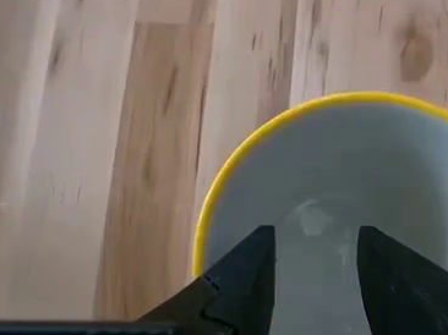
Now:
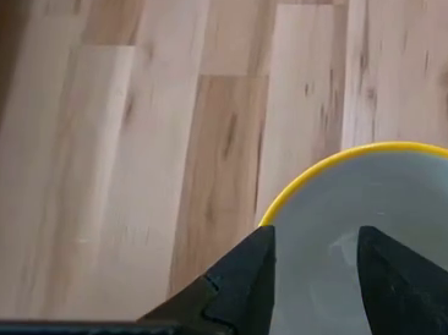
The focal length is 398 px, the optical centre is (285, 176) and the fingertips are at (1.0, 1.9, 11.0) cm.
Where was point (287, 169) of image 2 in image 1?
[230, 126]
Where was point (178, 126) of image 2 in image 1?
[112, 78]
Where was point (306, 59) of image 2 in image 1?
[254, 8]
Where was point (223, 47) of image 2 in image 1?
out of view
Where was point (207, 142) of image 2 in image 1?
[145, 96]
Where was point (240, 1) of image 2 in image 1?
out of view
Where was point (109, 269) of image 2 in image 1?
[34, 233]
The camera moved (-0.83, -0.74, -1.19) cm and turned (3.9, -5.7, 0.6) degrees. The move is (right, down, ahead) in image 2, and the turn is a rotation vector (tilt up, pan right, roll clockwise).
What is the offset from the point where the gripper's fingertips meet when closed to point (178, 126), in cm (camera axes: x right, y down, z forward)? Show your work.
Same point in image 1: (112, 78)
Lens distortion: small
With the camera's turn undone = (112, 78) rotated by (-3.9, 5.7, -0.6) degrees = (158, 111)
Parallax in x = 158 - 178 = -20 px
Pixels from centre = 158 - 285 = -127 px
Depth = (focal length · move right - pixels from centre · move ahead) / parallax = (398 · (-0.83) - (-127) · (-1.19)) / (-20) = (-330.34 - 151.13) / (-20) = -481.47 / (-20) = 24.1 cm
Right of the camera = (x - centre x) · depth / focal length = (178 - 285) · 24.1 / 398 = -6.5 cm
Down from the camera = (y - centre y) · depth / focal length = (126 - 176) · 24.1 / 398 = -3.0 cm
From the fingertips = (right, down, depth) - fingertips = (-6.5, -3.0, 24.1) - (1.0, 1.9, 11.0) = (-7.5, -4.9, 13.1) cm
If I closed now, would that point be between the fingertips? no
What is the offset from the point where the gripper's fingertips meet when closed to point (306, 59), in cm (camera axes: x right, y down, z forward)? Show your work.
Same point in image 1: (254, 8)
Lens distortion: small
With the camera's turn undone = (254, 8) rotated by (-3.9, 5.7, -0.6) degrees = (292, 40)
Parallax in y = 40 - 59 = -19 px
Pixels from centre = 40 - 176 = -136 px
Depth = (focal length · move down - pixels from centre · move ahead) / parallax = (398 · (-0.74) - (-136) · (-1.19)) / (-19) = (-294.52 - 161.84) / (-19) = -456.36 / (-19) = 24.0 cm
Right of the camera = (x - centre x) · depth / focal length = (306 - 285) · 24.0 / 398 = 1.3 cm
Down from the camera = (y - centre y) · depth / focal length = (59 - 176) · 24.0 / 398 = -7.1 cm
From the fingertips = (right, down, depth) - fingertips = (1.3, -7.1, 24.0) - (1.0, 1.9, 11.0) = (0.3, -9.0, 13.0) cm
If I closed now, would that point be between the fingertips? no
